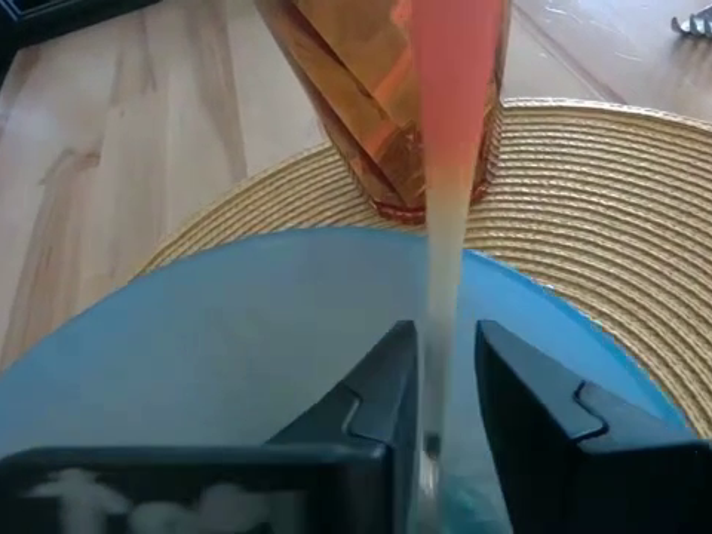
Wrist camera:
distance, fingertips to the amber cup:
8.9 cm
